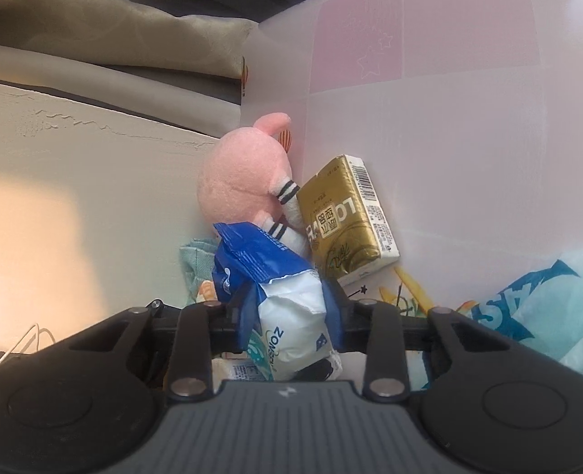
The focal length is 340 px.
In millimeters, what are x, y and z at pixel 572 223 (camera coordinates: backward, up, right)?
(-130, 3, 147)

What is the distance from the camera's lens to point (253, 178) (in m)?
0.28

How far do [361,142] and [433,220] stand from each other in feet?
0.29

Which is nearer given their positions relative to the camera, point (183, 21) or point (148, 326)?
point (148, 326)

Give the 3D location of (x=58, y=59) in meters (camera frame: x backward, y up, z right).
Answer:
(-0.257, 0.182, -0.250)

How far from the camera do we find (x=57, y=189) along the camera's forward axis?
11.21 inches

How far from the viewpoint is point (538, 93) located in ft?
0.46

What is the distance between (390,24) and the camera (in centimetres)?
22.2

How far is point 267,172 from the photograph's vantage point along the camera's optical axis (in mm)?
278

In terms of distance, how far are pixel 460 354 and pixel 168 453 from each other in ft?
0.20

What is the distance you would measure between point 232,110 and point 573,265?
15.34 inches

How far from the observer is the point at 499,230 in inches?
6.50

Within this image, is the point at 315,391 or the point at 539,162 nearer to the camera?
the point at 315,391

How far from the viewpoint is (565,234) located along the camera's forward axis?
13.4 cm

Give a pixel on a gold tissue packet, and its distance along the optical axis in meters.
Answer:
(347, 217), 0.225 meters

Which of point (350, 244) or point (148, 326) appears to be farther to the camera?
point (350, 244)

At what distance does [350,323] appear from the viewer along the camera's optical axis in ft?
0.31

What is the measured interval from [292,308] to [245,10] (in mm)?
462
